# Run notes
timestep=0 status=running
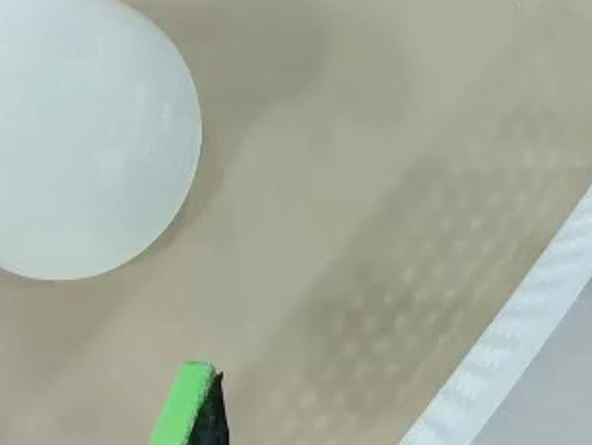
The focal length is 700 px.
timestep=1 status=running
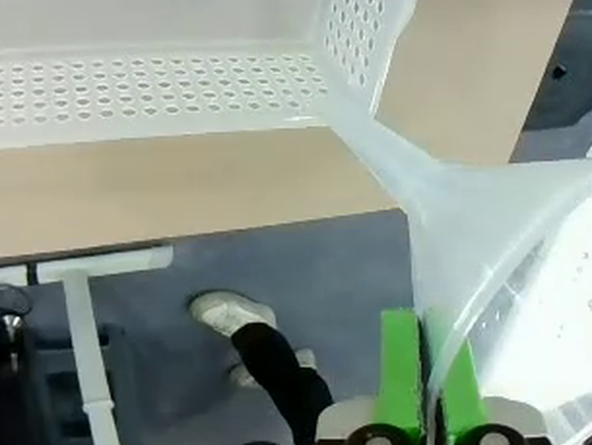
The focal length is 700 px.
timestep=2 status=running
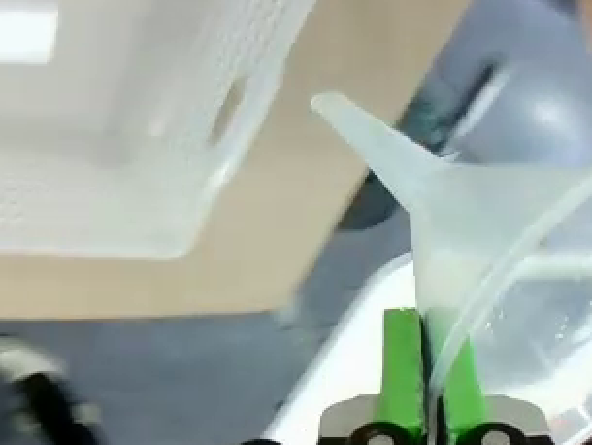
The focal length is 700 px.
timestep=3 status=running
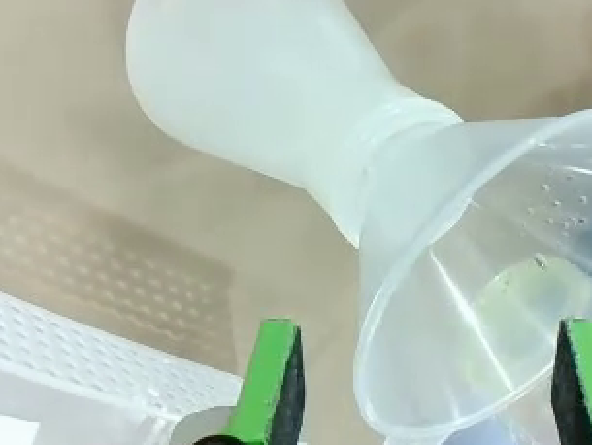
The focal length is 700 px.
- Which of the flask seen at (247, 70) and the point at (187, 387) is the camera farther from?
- The point at (187, 387).
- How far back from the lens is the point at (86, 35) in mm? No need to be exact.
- ~302 mm.
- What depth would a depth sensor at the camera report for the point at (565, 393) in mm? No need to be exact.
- ~127 mm.
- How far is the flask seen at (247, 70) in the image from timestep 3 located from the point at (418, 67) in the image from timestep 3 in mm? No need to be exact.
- ~167 mm.
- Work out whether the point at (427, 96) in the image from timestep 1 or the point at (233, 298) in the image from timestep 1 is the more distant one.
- The point at (233, 298) in the image from timestep 1.
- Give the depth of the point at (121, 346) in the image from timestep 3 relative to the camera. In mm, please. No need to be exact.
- ~372 mm.
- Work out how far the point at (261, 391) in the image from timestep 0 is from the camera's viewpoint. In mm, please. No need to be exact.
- ~261 mm.
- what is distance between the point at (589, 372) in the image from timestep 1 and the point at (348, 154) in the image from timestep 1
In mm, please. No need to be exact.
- ~375 mm.
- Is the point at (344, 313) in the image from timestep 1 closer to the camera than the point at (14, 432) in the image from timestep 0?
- No.
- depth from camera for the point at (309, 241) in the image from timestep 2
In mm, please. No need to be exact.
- ~670 mm.
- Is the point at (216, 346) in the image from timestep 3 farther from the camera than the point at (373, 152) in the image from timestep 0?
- Yes.
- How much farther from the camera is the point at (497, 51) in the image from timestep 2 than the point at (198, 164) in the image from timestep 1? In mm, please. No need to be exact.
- 1673 mm.
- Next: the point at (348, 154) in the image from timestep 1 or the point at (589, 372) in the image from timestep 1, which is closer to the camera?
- The point at (589, 372) in the image from timestep 1.
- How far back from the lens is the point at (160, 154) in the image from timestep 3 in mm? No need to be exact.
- ~345 mm.
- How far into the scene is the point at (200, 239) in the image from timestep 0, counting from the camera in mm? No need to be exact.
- ~264 mm.
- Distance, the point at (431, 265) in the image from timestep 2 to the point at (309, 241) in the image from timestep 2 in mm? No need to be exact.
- ~525 mm.
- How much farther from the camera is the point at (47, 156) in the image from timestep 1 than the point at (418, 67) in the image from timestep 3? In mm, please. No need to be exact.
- 60 mm.
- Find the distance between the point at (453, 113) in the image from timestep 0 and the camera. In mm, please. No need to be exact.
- ~269 mm.
